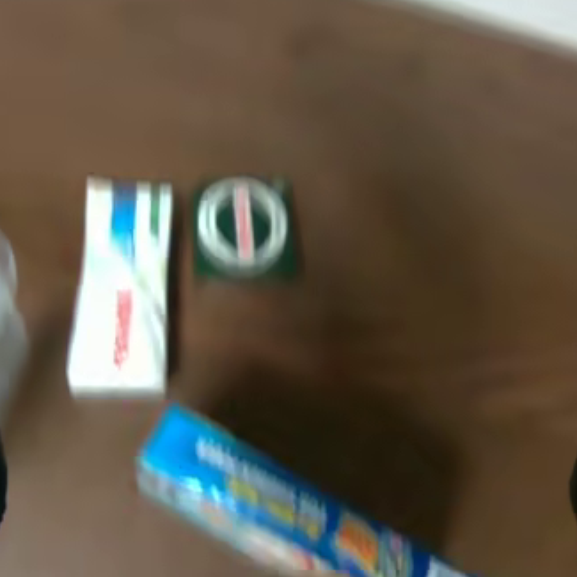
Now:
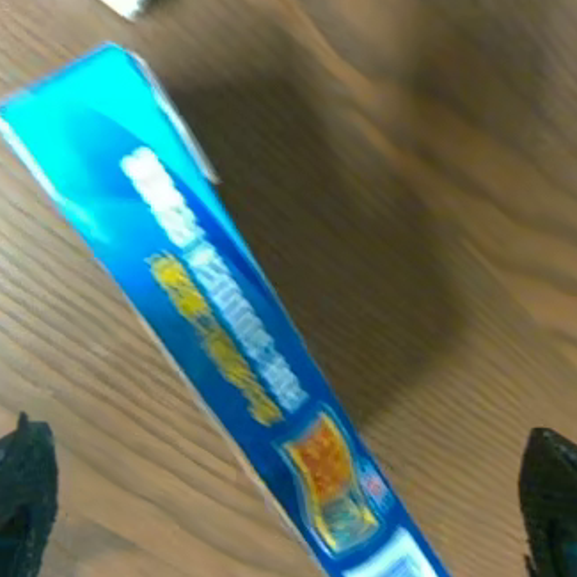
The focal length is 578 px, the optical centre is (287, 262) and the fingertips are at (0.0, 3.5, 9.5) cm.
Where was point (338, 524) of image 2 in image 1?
[389, 572]
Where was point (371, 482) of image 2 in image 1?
[394, 542]
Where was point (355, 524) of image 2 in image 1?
[399, 568]
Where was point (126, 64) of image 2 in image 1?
[178, 415]
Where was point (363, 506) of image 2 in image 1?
[396, 558]
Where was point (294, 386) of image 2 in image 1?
[322, 507]
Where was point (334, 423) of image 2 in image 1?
[353, 517]
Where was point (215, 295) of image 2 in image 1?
[259, 484]
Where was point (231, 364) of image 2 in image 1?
[283, 512]
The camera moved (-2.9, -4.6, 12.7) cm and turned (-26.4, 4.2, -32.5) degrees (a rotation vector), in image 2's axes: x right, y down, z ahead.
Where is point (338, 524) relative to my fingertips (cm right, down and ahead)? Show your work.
In image 1: (389, 572)
Lens distortion: small
Corrected for the turn = (389, 572) rotated by (26.4, -4.2, 32.5) degrees = (247, 286)
Parallax in y = 286 - 524 = -238 px
Pixels from centre = 286 - 262 = 24 px
Depth = (focal length · move down - pixels from centre · move ahead) / parallax = (578 · (-4.6) - 24 · 12.7) / (-238) = (-2658.8 - 304.8) / (-238) = -2963.6 / (-238) = 12.5 cm
Right of the camera = (x - centre x) · depth / focal length = (338 - 287) · 12.5 / 578 = 1.1 cm
Down from the camera = (y - centre y) · depth / focal length = (524 - 262) · 12.5 / 578 = 5.7 cm
Offset = (right, down, depth) - fingertips = (1.1, 5.7, 12.5) - (0.0, 3.5, 9.5) = (1.1, 2.2, 3.0) cm
Between the fingers? no
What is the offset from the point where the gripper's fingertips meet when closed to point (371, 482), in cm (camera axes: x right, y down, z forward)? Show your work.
In image 1: (394, 542)
Lens distortion: small
Corrected for the turn = (394, 542) rotated by (26.4, -4.2, 32.5) degrees = (264, 269)
Parallax in y = 269 - 482 = -213 px
Pixels from centre = 269 - 262 = 7 px
Depth = (focal length · move down - pixels from centre · move ahead) / parallax = (578 · (-4.6) - 7 · 12.7) / (-213) = (-2658.8 - 88.9) / (-213) = -2747.7 / (-213) = 12.9 cm
Right of the camera = (x - centre x) · depth / focal length = (371 - 287) · 12.9 / 578 = 1.9 cm
Down from the camera = (y - centre y) · depth / focal length = (482 - 262) · 12.9 / 578 = 4.9 cm
Offset = (right, down, depth) - fingertips = (1.9, 4.9, 12.9) - (0.0, 3.5, 9.5) = (1.9, 1.4, 3.4) cm
Between the fingers? no
